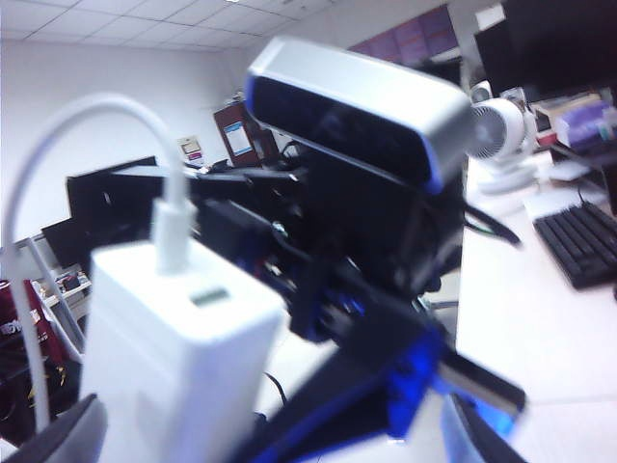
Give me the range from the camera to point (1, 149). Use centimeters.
Around 391.1 cm.

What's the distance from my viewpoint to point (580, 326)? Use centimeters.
Around 69.0 cm.

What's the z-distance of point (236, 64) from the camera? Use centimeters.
Roughly 679.2 cm from the viewpoint.

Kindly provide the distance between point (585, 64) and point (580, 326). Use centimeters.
Just about 82.3 cm.

